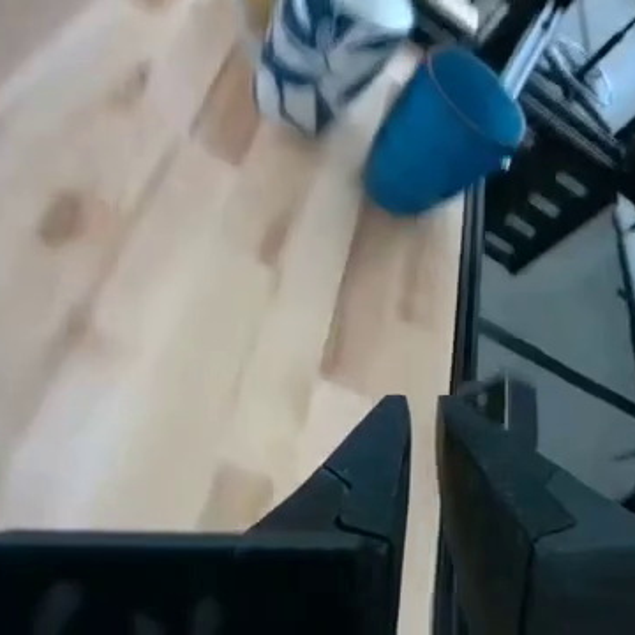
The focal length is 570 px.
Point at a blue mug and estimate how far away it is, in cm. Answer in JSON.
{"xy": [452, 129], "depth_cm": 36.7}
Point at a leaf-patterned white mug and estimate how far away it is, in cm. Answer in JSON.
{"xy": [334, 37], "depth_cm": 35.3}
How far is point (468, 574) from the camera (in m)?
0.080
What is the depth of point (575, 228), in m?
0.749
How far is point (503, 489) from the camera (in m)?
0.068
